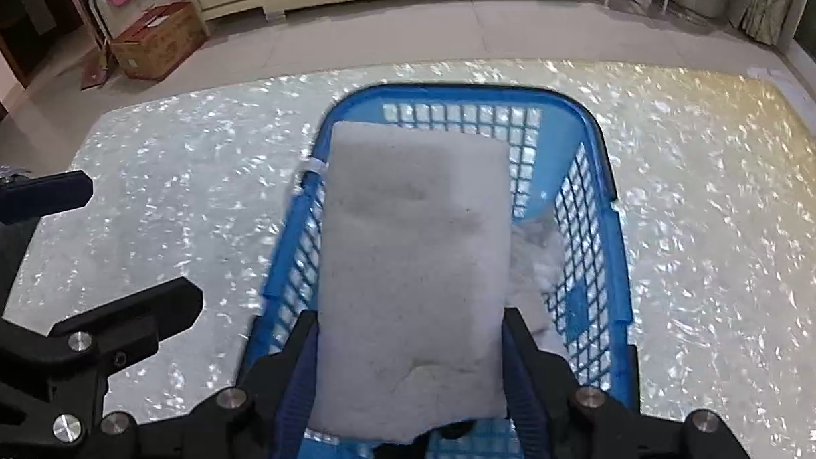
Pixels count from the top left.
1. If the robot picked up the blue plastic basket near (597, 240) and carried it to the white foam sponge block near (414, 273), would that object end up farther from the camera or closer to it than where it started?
closer
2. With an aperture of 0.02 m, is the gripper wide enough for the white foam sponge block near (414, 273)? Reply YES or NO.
NO
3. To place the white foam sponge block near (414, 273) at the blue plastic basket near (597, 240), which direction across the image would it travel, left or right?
right
